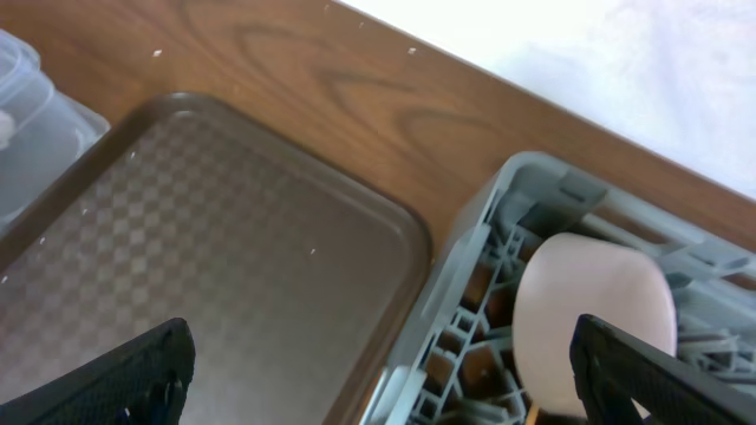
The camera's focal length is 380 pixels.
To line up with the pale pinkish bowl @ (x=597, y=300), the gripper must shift right.
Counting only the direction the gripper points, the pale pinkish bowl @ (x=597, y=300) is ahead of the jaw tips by ten centimetres.
